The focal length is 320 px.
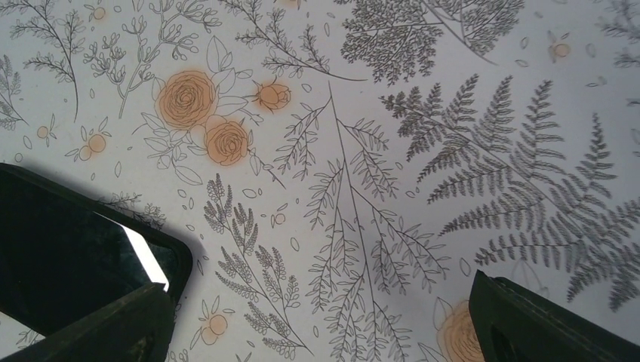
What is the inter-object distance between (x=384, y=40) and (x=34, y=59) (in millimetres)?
239

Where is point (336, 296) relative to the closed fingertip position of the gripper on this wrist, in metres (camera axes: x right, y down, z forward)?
(0.006, 0.026, 0.077)

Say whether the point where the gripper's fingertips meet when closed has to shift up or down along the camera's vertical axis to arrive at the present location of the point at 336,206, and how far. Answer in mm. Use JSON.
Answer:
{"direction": "up", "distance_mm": 22}

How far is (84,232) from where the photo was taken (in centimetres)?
18.6

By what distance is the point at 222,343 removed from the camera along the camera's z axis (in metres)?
0.18

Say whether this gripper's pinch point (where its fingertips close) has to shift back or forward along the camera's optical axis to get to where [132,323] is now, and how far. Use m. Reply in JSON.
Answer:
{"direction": "back", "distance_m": 0.018}

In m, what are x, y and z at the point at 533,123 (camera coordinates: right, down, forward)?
(0.113, -0.032, 0.172)

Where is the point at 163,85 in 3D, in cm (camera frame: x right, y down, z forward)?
(-10.1, -6.3, 20.6)

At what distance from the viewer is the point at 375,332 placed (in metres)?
0.17

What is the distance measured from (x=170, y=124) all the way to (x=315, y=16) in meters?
0.11

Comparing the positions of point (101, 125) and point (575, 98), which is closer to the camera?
point (575, 98)

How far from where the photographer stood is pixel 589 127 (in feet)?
0.55

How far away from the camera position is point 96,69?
21.5 centimetres

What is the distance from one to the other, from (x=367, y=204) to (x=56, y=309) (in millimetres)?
185

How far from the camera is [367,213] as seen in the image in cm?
17.7

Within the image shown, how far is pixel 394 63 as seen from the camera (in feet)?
0.61

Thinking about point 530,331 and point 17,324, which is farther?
point 17,324

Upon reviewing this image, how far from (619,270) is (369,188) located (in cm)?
12.7

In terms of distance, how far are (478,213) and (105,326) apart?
0.537ft

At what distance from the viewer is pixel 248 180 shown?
189 mm

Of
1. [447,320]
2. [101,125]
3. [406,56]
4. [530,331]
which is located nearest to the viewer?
[530,331]

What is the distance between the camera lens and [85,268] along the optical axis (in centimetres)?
18.2

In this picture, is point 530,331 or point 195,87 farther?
point 195,87

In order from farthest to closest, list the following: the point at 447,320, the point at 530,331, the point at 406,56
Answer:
the point at 406,56
the point at 447,320
the point at 530,331

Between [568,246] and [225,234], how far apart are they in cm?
18.1

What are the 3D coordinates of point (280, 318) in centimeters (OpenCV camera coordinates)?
(-2.2, 7.3, 17.5)

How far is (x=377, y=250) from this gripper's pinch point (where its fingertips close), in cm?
8.3
